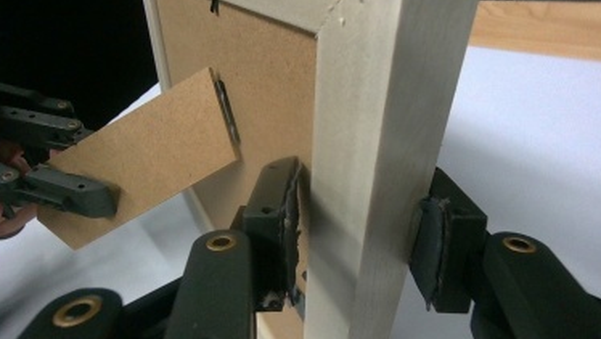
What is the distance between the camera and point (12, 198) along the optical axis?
20.7 centimetres

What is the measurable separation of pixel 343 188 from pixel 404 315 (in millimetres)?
134

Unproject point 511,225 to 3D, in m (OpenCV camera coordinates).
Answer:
(0.118, 0.031, 0.189)

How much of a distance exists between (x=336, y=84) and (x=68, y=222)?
22.6cm

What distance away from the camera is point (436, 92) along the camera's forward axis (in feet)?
0.226

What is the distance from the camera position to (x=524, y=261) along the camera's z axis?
0.200 feet

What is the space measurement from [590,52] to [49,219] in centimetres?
41.0

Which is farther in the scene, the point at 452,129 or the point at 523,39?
the point at 523,39

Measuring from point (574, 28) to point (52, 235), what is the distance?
554mm

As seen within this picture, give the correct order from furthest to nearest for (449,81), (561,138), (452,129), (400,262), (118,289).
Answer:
(118,289)
(452,129)
(561,138)
(400,262)
(449,81)

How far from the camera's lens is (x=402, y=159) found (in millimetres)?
73

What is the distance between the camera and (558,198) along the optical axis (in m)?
0.187

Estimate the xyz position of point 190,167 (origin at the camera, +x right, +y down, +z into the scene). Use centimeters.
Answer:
(-6.4, -0.1, 20.7)

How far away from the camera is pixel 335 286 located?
0.301 feet

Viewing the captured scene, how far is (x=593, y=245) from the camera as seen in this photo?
16.6 centimetres

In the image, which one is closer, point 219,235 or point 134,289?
point 219,235

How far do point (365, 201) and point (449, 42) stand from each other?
0.035 meters

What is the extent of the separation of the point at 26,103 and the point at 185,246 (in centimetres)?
15.5

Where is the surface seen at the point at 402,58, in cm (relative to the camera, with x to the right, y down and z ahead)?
(1.8, -2.0, 6.1)

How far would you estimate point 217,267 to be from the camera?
63 millimetres

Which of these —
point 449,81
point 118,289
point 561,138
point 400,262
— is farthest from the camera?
point 118,289

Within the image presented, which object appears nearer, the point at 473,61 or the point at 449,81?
the point at 449,81

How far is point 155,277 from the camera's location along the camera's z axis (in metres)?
0.285
